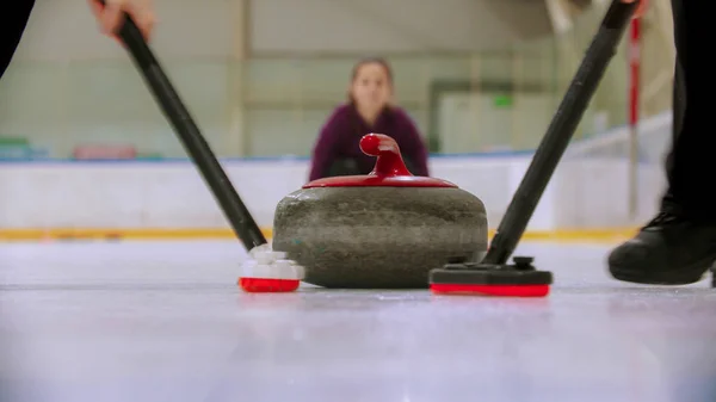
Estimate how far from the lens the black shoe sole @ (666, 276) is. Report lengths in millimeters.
Its depth is about 1956 mm.
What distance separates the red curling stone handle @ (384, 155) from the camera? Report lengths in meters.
About 1.959 m from the camera.
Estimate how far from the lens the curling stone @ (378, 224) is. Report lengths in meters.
Roughly 1.893 m from the viewpoint.
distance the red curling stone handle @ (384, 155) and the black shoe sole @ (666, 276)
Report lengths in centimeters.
It comes to 44.2 cm.
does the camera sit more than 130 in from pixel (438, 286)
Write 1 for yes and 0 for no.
0
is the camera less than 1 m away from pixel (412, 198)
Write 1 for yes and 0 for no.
0
